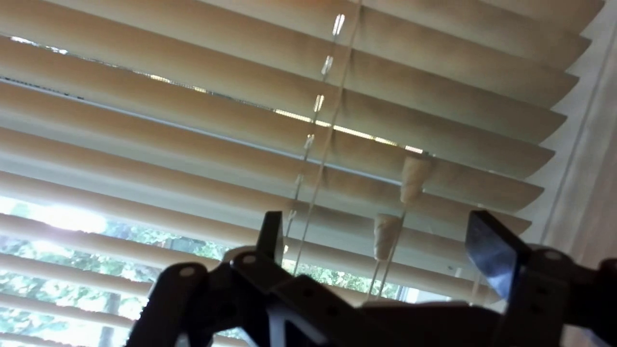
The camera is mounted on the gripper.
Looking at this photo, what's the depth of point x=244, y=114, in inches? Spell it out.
Seven inches

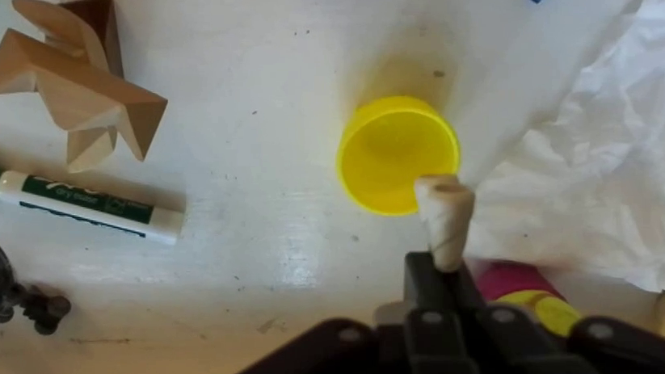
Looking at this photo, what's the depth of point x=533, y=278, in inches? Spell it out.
Fourteen inches

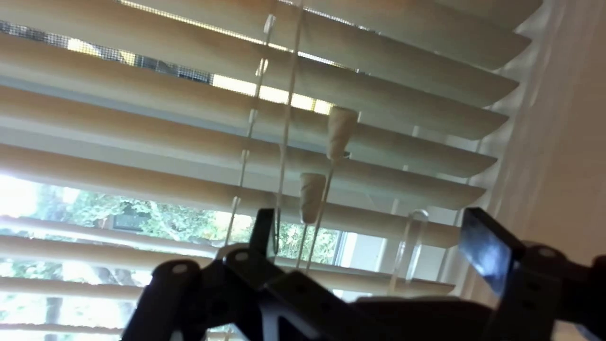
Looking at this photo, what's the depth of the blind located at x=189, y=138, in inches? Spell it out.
Six inches

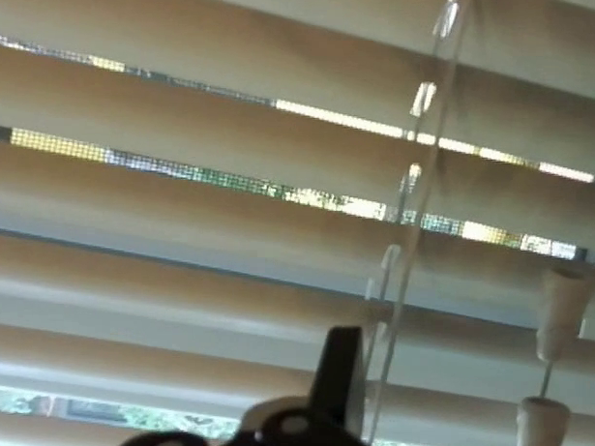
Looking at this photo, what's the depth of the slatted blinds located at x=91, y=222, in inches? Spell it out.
Seven inches

